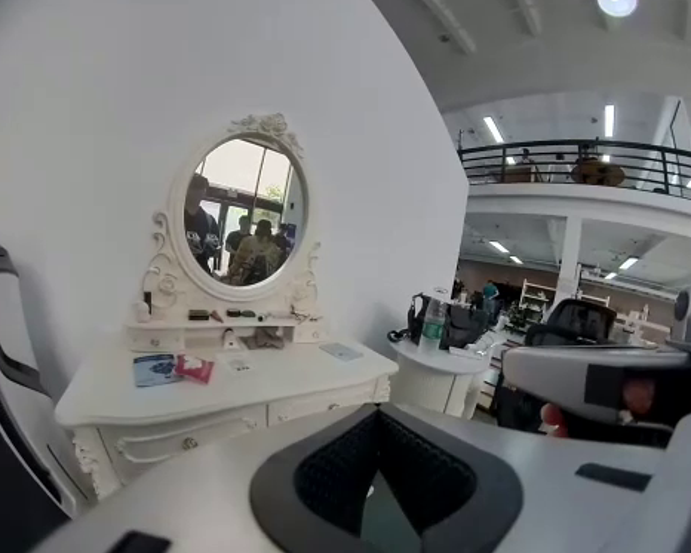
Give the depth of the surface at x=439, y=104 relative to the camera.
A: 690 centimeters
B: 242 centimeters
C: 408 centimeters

C

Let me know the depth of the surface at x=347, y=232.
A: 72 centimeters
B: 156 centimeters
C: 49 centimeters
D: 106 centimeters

D

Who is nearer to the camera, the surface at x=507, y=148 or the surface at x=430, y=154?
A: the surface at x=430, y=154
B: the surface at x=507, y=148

A

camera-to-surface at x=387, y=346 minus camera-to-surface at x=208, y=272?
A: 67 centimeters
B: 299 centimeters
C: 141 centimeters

A

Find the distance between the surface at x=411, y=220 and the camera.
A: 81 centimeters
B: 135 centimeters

B

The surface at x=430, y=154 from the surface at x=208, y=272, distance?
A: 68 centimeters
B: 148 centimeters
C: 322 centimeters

B

